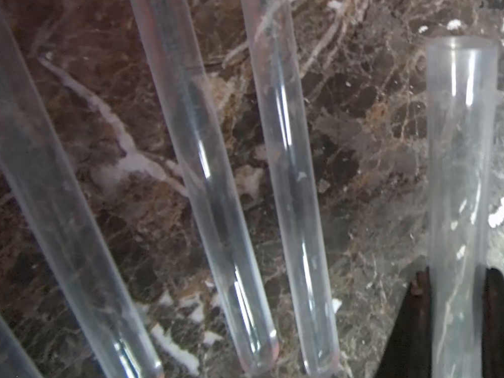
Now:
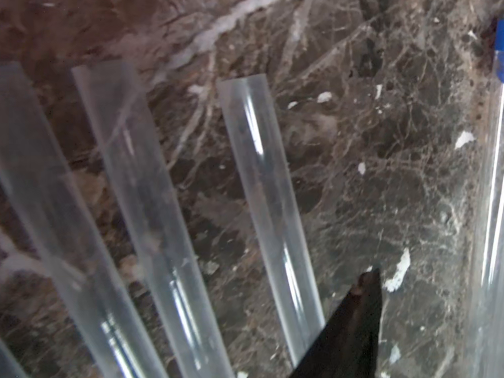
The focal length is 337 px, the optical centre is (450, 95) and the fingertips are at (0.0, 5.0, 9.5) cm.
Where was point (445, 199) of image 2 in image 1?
out of view
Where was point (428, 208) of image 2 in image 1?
out of view
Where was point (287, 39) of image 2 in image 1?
out of view
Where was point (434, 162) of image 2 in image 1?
out of view
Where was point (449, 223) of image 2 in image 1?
out of view
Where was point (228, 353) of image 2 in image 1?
[329, 276]
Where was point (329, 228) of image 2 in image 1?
[446, 157]
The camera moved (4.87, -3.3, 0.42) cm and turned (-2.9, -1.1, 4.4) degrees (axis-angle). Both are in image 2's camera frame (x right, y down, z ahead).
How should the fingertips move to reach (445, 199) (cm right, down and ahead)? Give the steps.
Same point in image 1: out of view, so can't triangulate
Depth by eye ≈ 13.4 cm
Right of the camera ≈ -0.2 cm
Down from the camera ≈ 3.9 cm
Offset = (right, down, depth) − fingertips = (-0.2, 3.9, 13.4) − (0.0, 5.0, 9.5) = (-0.2, -1.1, 3.9) cm
Between the fingers? no
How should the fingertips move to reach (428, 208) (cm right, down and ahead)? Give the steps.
Same point in image 1: out of view, so can't triangulate
Depth by eye ≈ 13.5 cm
Right of the camera ≈ -0.9 cm
Down from the camera ≈ 4.3 cm
Offset = (right, down, depth) − fingertips = (-0.9, 4.3, 13.5) − (0.0, 5.0, 9.5) = (-0.9, -0.7, 4.0) cm
Between the fingers? no
